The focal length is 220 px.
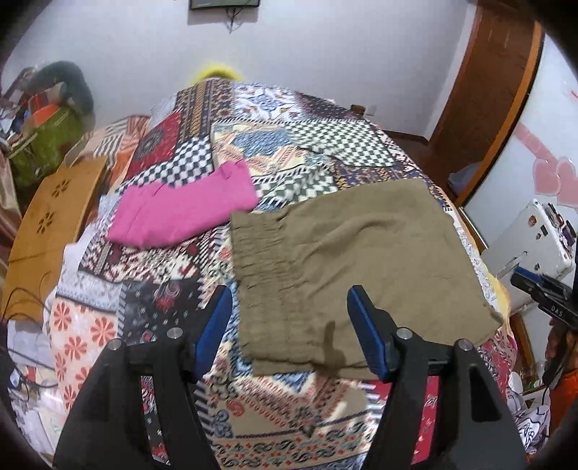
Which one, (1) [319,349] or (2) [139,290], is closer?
(1) [319,349]

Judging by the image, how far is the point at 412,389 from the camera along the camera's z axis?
0.045m

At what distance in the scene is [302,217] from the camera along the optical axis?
27.2 centimetres

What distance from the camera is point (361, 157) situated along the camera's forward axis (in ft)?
1.659

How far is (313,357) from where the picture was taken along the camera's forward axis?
154mm

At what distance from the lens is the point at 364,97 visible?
4.954 ft

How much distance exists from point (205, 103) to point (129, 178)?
0.946 feet

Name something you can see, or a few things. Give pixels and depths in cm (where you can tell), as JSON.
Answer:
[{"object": "elastic waistband", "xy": [264, 268], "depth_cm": 20.6}, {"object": "white appliance", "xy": [530, 246]}, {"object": "folded pink garment", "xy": [184, 209], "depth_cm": 32.0}, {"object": "wooden stool", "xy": [47, 231]}, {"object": "patterned bedspread", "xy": [277, 137], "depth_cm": 43.4}, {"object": "green bag", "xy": [47, 141]}]

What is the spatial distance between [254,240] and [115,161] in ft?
2.316

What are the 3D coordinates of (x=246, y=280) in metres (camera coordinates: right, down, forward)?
(-0.040, 0.043, 0.197)

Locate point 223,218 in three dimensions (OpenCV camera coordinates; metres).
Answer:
(-0.092, -0.020, 0.299)

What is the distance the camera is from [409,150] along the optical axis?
6.068 feet

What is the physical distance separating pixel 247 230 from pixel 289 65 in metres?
1.458

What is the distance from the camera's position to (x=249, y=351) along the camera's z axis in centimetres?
14.9

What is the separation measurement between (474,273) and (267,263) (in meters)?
0.371

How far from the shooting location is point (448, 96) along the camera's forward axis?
146.9 cm

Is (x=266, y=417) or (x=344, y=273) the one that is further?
(x=344, y=273)

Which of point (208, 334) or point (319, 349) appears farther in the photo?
point (319, 349)
